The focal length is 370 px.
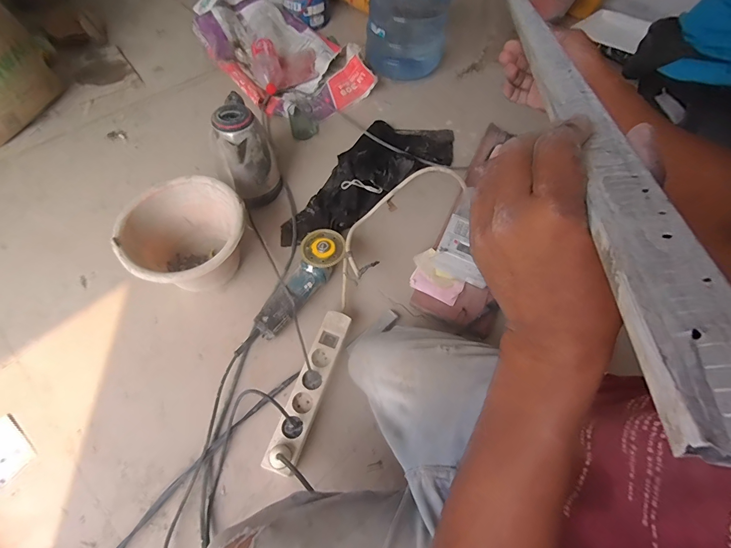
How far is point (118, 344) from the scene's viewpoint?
2.610 feet

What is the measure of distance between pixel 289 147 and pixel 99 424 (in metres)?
0.837

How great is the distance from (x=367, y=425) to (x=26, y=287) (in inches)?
31.74

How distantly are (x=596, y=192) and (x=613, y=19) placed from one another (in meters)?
1.787

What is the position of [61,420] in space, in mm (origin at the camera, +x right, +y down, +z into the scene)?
(-563, 272, 692)

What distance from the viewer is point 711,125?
2.888 ft

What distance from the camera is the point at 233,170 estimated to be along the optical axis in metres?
0.886

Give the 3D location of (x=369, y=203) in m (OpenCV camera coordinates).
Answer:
(0.011, -0.189, 1.004)

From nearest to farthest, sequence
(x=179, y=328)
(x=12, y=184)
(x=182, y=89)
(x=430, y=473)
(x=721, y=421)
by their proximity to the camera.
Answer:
(x=721, y=421) → (x=430, y=473) → (x=179, y=328) → (x=12, y=184) → (x=182, y=89)

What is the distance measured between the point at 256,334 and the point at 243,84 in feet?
2.736

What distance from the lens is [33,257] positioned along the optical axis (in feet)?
2.834

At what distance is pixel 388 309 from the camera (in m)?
0.820

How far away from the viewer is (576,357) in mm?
194

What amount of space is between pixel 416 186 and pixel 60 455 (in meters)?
0.956

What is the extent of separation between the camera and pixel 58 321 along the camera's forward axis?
78.8cm

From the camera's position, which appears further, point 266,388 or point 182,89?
point 182,89

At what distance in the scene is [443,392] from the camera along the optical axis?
51.4 centimetres

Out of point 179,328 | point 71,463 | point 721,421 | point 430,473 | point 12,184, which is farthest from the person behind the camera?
point 12,184

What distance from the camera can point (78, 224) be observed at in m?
0.923

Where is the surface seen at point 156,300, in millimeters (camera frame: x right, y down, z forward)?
(-471, 60, 841)

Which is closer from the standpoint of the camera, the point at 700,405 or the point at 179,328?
the point at 700,405

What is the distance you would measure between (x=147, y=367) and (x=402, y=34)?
115.7 centimetres

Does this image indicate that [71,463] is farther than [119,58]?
No
